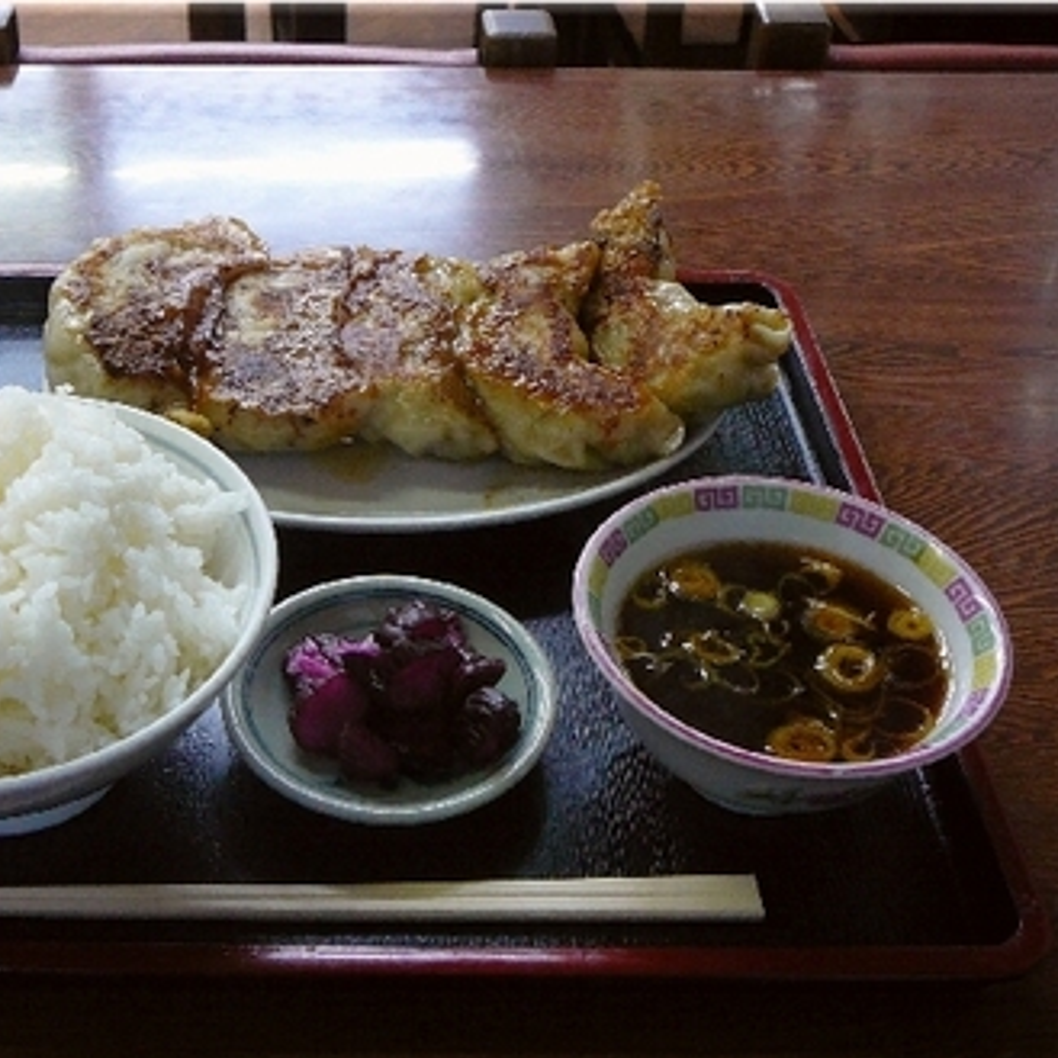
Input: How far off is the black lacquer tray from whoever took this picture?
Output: Roughly 22.8in
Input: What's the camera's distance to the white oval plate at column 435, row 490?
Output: Roughly 26.9in
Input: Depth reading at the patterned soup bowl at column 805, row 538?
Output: Roughly 24.2in
